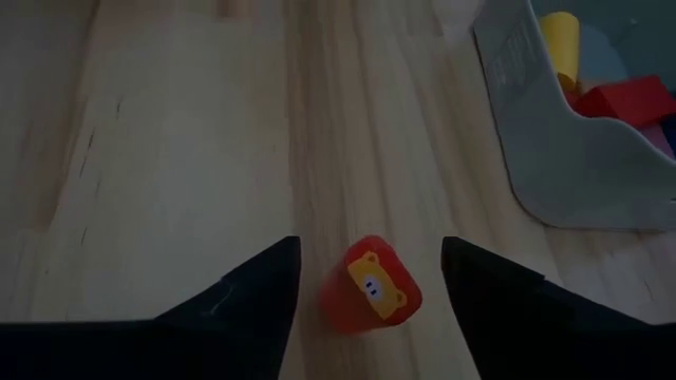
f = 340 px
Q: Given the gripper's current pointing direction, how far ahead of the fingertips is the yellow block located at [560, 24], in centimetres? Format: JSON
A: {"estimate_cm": 15.7}
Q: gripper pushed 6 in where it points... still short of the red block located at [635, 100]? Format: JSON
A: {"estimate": false}
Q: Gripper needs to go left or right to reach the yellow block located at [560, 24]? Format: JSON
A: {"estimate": "right"}
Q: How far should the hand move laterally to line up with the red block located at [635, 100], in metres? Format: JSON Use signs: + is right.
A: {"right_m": 0.167}
